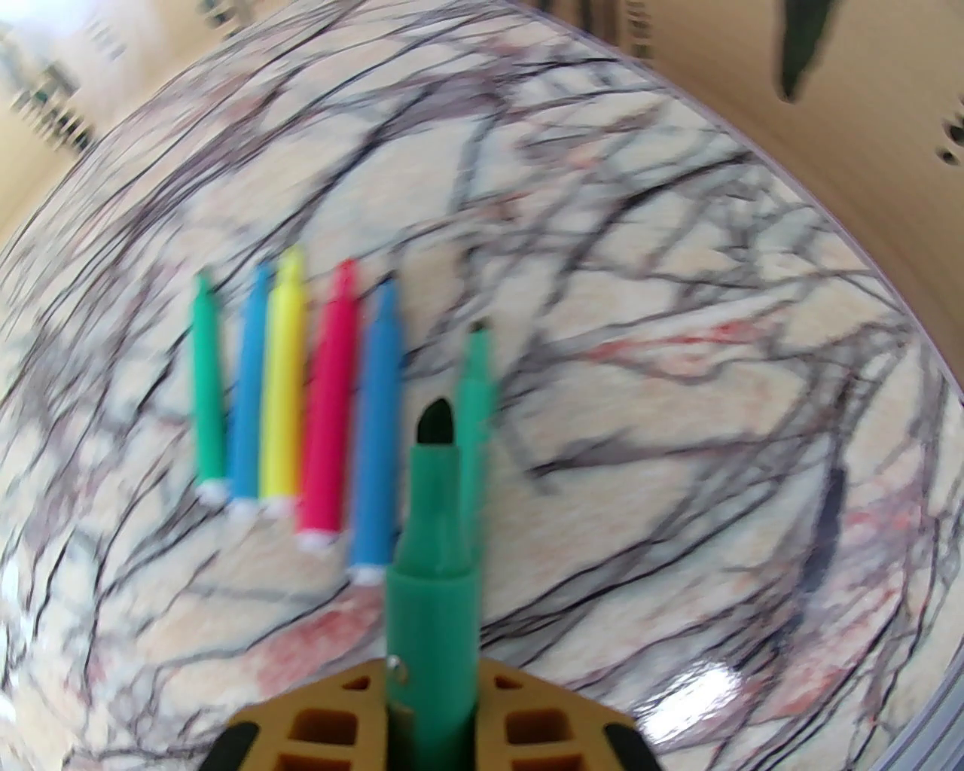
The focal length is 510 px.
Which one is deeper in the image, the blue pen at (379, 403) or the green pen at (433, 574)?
That's the blue pen.
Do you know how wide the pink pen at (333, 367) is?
Looks like 1.6 centimetres.
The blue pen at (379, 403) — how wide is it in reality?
I'd estimate 1.6 centimetres.
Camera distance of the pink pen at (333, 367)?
The pink pen at (333, 367) sits about 19.4 centimetres away.
